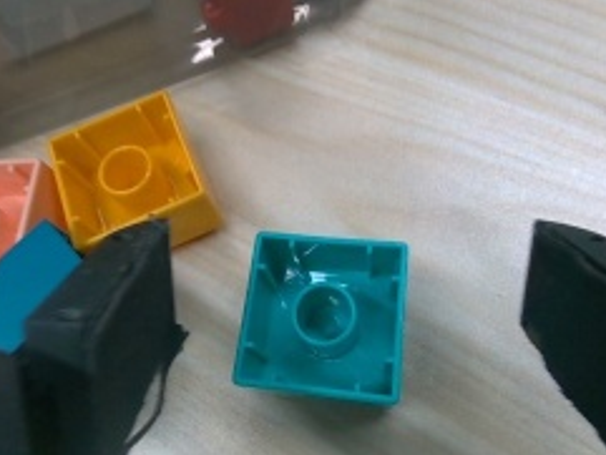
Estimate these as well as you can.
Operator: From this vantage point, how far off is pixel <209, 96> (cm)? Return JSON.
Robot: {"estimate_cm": 16.0}
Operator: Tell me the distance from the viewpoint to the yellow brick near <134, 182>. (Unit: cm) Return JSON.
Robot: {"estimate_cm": 13.4}
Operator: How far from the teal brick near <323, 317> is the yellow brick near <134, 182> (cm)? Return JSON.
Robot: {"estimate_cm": 5.7}
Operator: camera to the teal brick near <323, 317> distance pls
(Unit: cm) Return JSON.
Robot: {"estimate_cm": 12.3}
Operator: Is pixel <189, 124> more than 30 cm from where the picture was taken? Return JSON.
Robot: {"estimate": false}
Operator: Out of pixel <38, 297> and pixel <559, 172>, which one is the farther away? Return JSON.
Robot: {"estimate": "pixel <559, 172>"}
